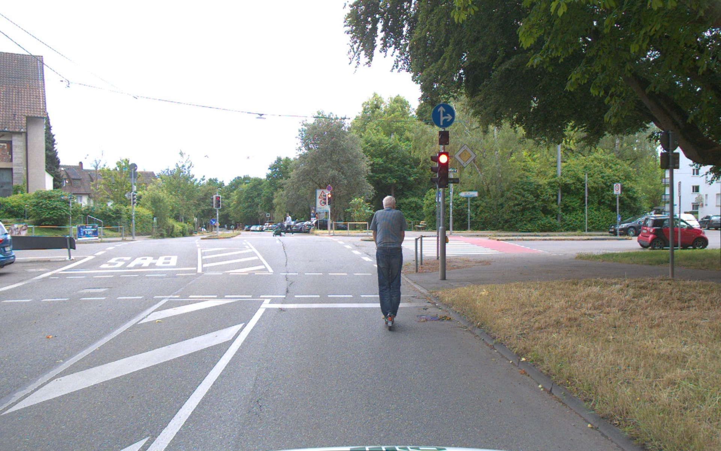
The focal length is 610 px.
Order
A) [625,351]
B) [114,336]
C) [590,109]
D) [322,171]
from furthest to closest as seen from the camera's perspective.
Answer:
[322,171] → [590,109] → [114,336] → [625,351]

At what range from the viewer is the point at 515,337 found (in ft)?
24.4

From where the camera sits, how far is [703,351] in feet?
18.2

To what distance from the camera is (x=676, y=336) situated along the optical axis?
6.22m

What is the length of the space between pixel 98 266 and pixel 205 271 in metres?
4.67

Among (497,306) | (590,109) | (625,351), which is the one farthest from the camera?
(590,109)

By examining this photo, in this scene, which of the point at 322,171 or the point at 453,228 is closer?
the point at 453,228

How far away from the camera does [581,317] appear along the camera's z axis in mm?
7535

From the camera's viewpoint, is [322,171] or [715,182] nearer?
[715,182]

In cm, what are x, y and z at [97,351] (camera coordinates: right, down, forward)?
(-318, 146, 718)

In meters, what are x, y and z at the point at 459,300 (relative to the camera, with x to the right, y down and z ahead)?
(1.58, 1.27, 10.29)

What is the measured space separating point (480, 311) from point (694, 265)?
10048mm

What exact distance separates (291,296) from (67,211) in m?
31.3

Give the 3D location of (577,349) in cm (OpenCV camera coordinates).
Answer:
(216, 125, 621)

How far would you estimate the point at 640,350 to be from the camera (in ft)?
18.9

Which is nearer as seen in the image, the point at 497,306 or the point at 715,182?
the point at 497,306

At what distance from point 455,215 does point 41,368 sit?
138 feet

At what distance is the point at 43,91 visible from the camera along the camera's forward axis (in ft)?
161

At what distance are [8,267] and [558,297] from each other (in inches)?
599

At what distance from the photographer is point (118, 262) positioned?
70.1 ft

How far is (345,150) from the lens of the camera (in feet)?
180

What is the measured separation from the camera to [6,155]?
44755 millimetres

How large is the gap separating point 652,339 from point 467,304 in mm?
3776
